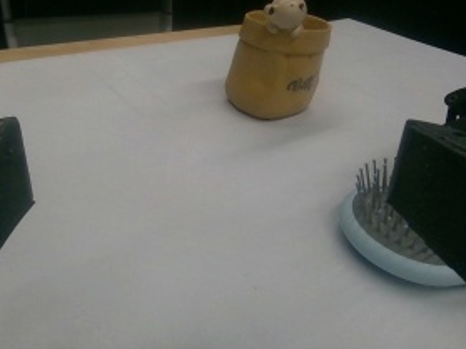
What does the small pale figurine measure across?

3.0 cm.

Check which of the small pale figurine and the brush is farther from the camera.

The small pale figurine.

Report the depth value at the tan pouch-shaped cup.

29.4 cm.

